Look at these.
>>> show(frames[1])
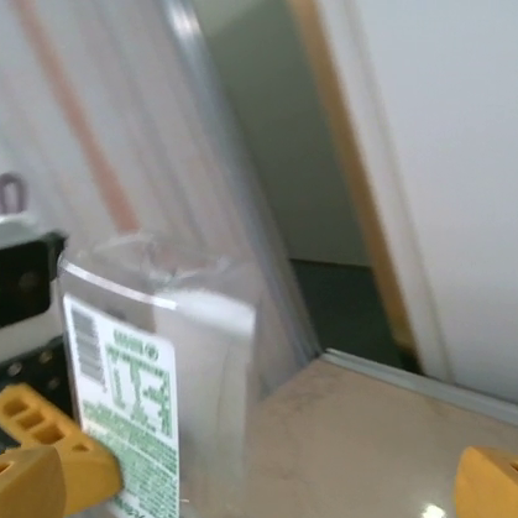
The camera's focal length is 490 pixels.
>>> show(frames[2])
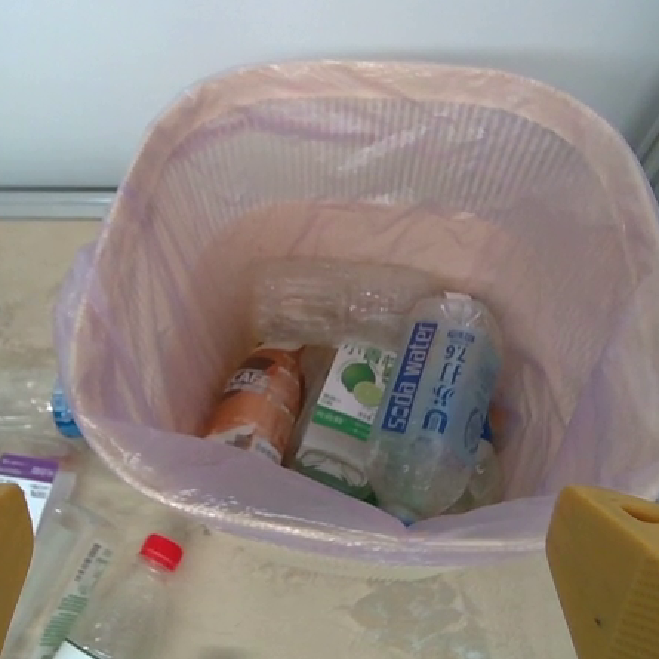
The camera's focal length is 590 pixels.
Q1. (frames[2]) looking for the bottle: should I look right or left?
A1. left

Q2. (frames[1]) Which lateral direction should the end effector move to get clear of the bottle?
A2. right

